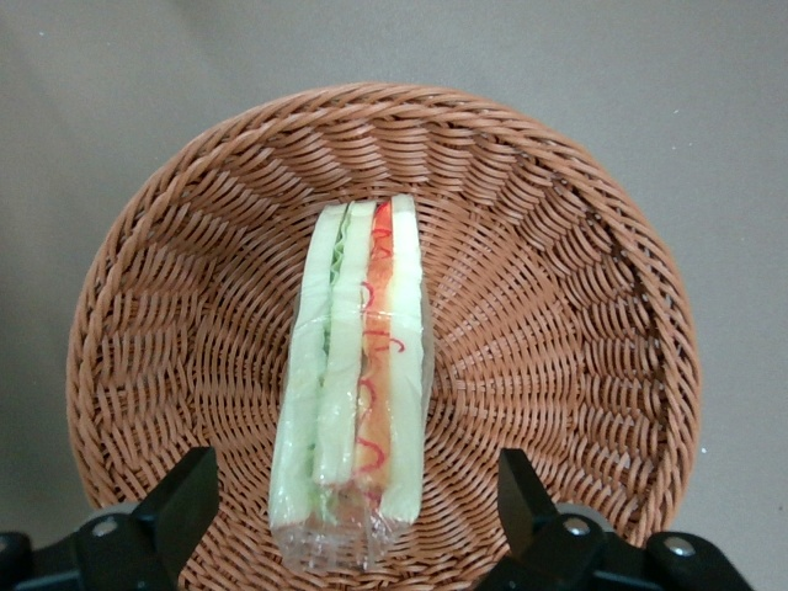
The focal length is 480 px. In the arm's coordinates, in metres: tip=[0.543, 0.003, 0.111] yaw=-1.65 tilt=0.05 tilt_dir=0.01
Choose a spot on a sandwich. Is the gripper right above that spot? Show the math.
Sandwich: at (355, 381)
Going straight down, the gripper lands at: (361, 454)
Error right in the picture ≈ -0.002 m
Error up in the picture ≈ 0.025 m
Picture right, in the arm's axes = (cos(yaw), sin(yaw)) = (cos(-1.65), sin(-1.65)) = (-0.079, -0.997)
Picture up, in the arm's axes = (-sin(yaw), cos(yaw)) = (0.997, -0.079)
Move = error right × picture right + error up × picture up = -0.002 × (-0.079, -0.997) + 0.025 × (0.997, -0.079) = (0.025, 0.000) m
Target = tip + move = (0.543, 0.003) + (0.025, 0.000) = (0.568, 0.003) m
Distance to move = √(0.025² + 0.000²) = 0.025 m
Lined up (within 0.02 m)? 0.025 ≥ 0.02, so no
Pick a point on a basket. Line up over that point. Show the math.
Basket: at (553, 309)
Going straight down, the gripper lands at: (361, 454)
Error right in the picture ≈ 0.096 m
Error up in the picture ≈ 0.037 m
Picture right, in the arm's axes = (cos(yaw), sin(yaw)) = (cos(-1.65), sin(-1.65)) = (-0.079, -0.997)
Picture up, in the arm's axes = (-sin(yaw), cos(yaw)) = (0.997, -0.079)
Move = error right × picture right + error up × picture up = 0.096 × (-0.079, -0.997) + 0.037 × (0.997, -0.079) = (0.029, -0.099) m
Target = tip + move = (0.543, 0.003) + (0.029, -0.099) = (0.572, -0.096) m
Distance to move = √(0.029² + (-0.099)²) = 0.103 m
Lined up already (within 0.02 m)? 0.103 ≥ 0.02, so no
